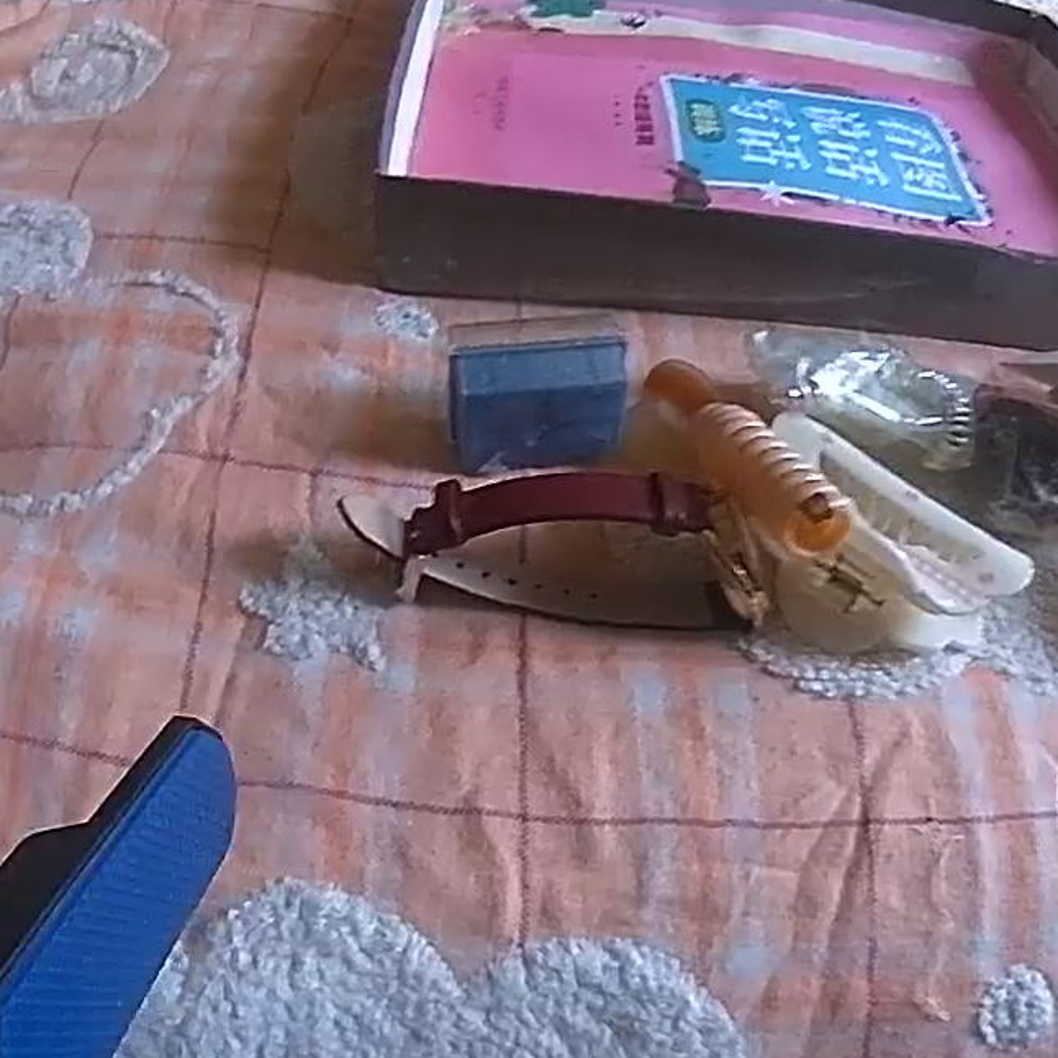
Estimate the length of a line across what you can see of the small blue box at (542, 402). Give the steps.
True size: about 4.4 cm
Endpoints: (448, 408), (631, 397)
Size in the image = sqrt((631 - 448)^2 + (408 - 397)^2) = 183 px
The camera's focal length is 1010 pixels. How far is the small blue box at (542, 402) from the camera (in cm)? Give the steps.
Distance = focal length * true size / size in the image = 1010 * 4.4 / 183 = 24.3 cm
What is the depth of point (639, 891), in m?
0.198
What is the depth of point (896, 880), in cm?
20.7
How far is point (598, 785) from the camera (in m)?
0.208
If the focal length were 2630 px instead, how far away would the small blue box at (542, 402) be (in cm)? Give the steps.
Distance = focal length * true size / size in the image = 2630 * 4.4 / 183 = 63.2 cm
